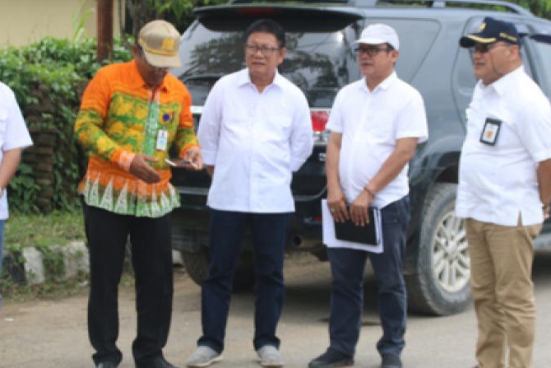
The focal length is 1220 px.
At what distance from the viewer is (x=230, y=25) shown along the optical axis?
7.87 m

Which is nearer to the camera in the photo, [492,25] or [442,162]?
[492,25]

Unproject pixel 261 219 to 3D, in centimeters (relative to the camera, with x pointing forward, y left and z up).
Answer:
(662, 8, -19)

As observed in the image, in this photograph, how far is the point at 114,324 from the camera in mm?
6354

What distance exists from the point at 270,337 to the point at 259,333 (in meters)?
0.07

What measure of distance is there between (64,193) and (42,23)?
24.5 ft

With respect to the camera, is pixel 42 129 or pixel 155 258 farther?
pixel 42 129

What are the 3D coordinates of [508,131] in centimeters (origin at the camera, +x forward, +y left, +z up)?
(589, -112, 25)

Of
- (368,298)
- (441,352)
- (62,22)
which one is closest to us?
(441,352)

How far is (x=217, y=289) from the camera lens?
6.73 meters

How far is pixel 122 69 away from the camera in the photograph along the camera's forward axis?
6254 mm

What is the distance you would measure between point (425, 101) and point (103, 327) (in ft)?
8.61

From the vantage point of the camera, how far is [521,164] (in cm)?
589

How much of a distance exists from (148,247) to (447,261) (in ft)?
7.71

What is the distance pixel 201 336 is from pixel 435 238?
1686 millimetres

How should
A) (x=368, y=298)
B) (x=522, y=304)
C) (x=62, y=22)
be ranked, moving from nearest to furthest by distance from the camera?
(x=522, y=304) → (x=368, y=298) → (x=62, y=22)

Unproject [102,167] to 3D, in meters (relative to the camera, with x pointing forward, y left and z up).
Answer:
(6.21, 0.88, 0.08)

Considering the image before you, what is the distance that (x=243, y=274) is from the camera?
8964 mm

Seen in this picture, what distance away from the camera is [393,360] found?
6.55 meters

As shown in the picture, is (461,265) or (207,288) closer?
(207,288)

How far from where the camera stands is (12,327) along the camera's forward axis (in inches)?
298

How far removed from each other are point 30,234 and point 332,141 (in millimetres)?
3148

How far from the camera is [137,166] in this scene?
598 cm
